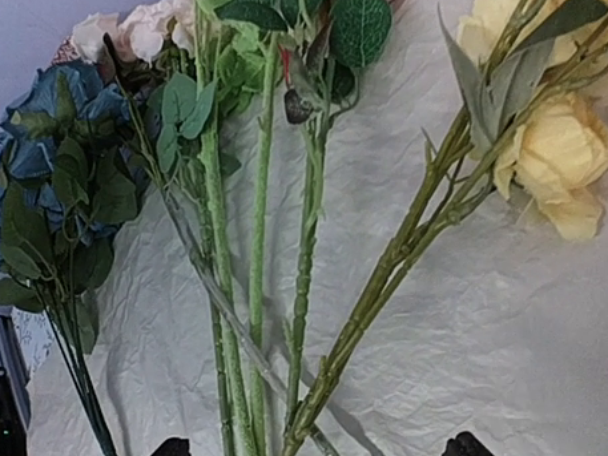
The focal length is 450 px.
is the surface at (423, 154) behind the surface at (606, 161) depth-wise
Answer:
Yes
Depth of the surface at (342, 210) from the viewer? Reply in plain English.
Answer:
The surface at (342, 210) sits about 21.7 cm away.
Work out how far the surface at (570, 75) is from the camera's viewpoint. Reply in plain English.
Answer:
12.8 cm.
